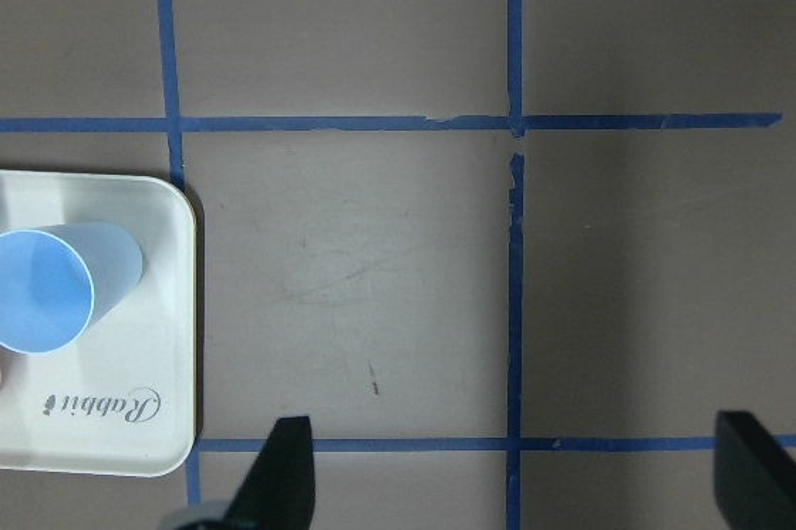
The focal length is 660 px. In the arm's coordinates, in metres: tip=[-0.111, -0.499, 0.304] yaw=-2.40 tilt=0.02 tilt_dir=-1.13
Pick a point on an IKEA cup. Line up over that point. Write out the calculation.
IKEA cup: pixel (64, 273)
Spot straight below the gripper: (476, 232)
Offset right in the picture ≈ -0.287 m
Offset up in the picture ≈ -0.020 m
Picture right, in the arm's axes = (cos(yaw), sin(yaw)) = (cos(-2.40), sin(-2.40)) = (-0.737, -0.675)
Picture up, in the arm's axes = (-sin(yaw), cos(yaw)) = (0.675, -0.737)
Move = offset right × picture right + offset up × picture up = -0.287 × (-0.737, -0.675) + (-0.020) × (0.675, -0.737) = (0.198, 0.208) m
New position = tip + move = (-0.111, -0.499) + (0.198, 0.208) = (0.087, -0.291) m
Distance to move = √(0.198² + 0.208²) = 0.287 m
Lined up already (within 0.02 m)? 0.287 ≥ 0.02, so no
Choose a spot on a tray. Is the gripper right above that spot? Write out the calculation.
Tray: pixel (103, 405)
Spot straight below the gripper: (476, 232)
Offset right in the picture ≈ -0.279 m
Offset up in the picture ≈ -0.124 m
Picture right, in the arm's axes = (cos(yaw), sin(yaw)) = (cos(-2.40), sin(-2.40)) = (-0.737, -0.675)
Picture up, in the arm's axes = (-sin(yaw), cos(yaw)) = (0.675, -0.737)
Move = offset right × picture right + offset up × picture up = -0.279 × (-0.737, -0.675) + (-0.124) × (0.675, -0.737) = (0.122, 0.280) m
New position = tip + move = (-0.111, -0.499) + (0.122, 0.280) = (0.011, -0.219) m
Distance to move = √(0.122² + 0.280²) = 0.305 m
Lined up (within 0.02 m)? 0.305 ≥ 0.02, so no
